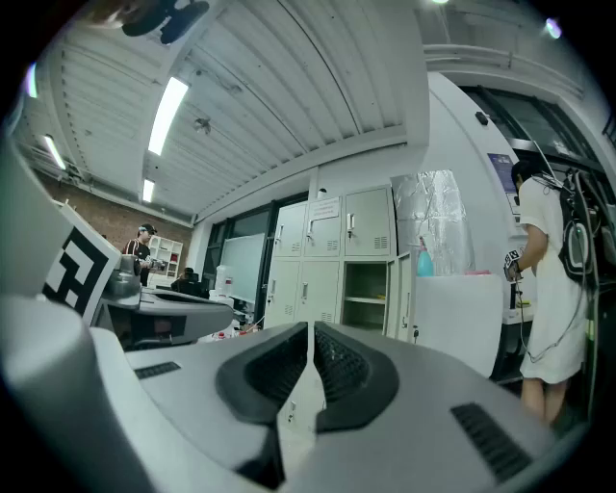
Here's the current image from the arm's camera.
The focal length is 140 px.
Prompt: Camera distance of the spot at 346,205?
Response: Around 91.5 centimetres

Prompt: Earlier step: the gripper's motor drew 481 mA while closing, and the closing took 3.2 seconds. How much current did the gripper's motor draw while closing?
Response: 481 mA

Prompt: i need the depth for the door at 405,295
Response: Around 48.9 centimetres

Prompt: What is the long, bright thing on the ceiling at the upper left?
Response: It is a glowing strip light.

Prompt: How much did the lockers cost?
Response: The photo can't tell that.

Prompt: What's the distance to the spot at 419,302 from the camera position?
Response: Around 52.9 centimetres

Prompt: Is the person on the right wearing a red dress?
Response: No, it's white.

